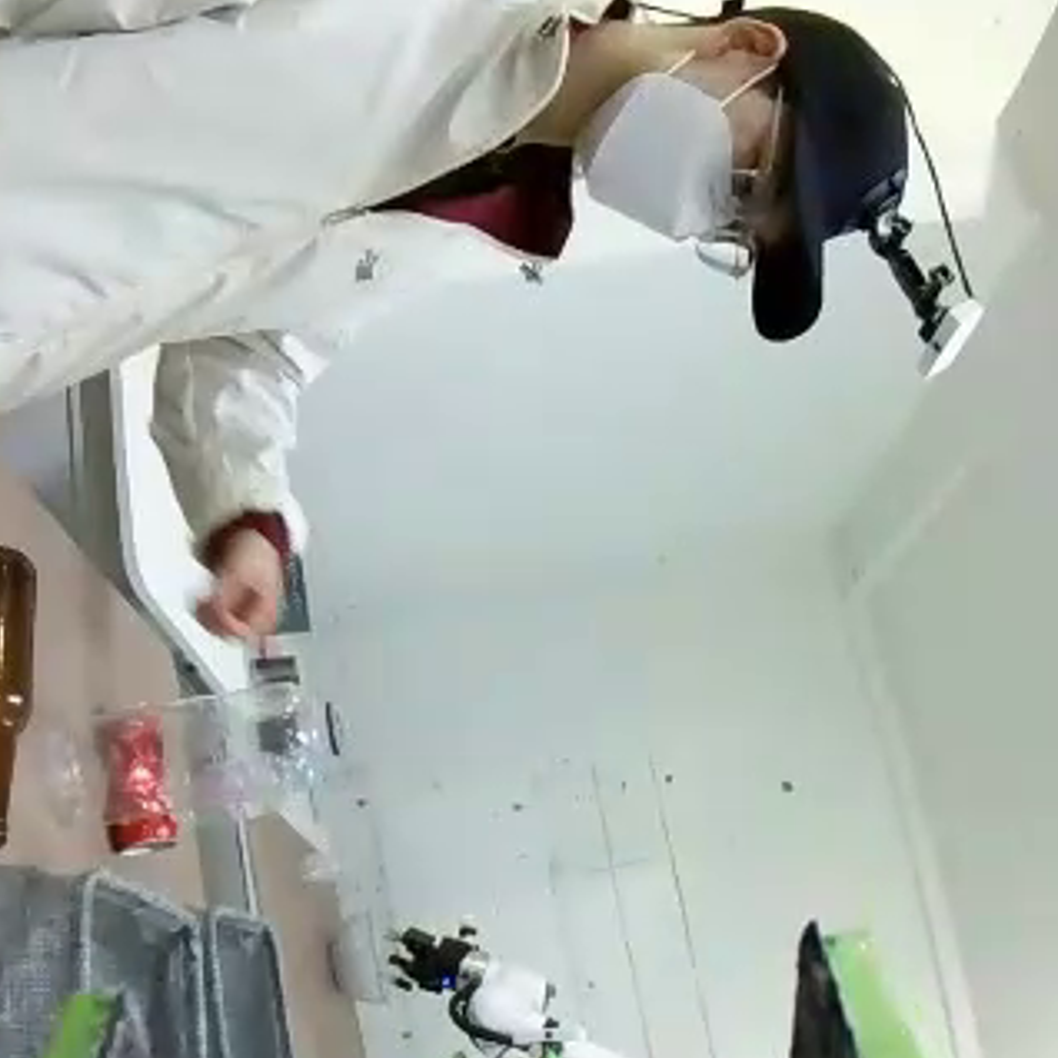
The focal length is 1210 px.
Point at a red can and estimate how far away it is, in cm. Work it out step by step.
Pixel: (138, 780)
Endpoints: (123, 715), (146, 853)
Apparent size = √((146 - 123)² + (853 - 715)²) = 140 px
Physical size ≈ 12.1 cm
Distance from the camera = focal length × physical size / apparent size = 1210 × 12.1 / 140 = 104.6 cm
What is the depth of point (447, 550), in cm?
380.1
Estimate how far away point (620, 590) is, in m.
3.937
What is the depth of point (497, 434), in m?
3.295
